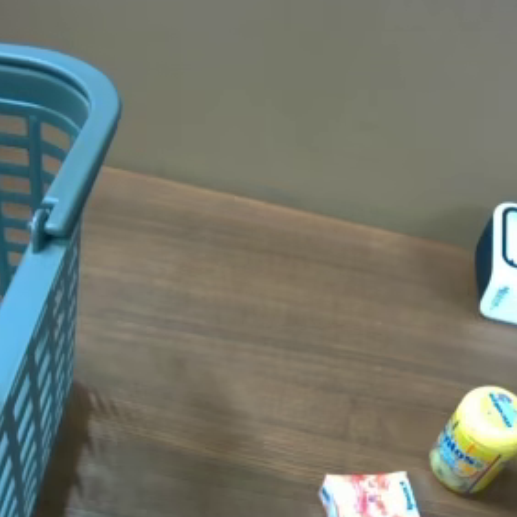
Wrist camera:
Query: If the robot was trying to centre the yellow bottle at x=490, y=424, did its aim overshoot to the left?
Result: yes
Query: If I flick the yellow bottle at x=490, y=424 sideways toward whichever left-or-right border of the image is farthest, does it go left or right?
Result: left
